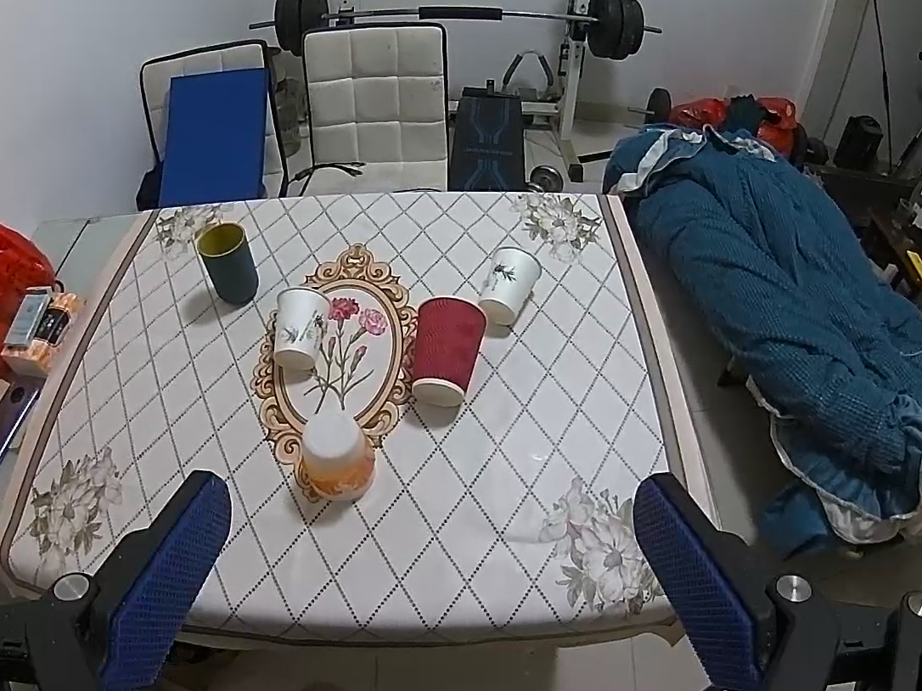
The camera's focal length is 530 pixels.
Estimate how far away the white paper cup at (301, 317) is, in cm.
67.3
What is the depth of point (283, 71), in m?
2.155
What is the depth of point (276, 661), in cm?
100.1
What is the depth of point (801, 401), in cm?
99.0
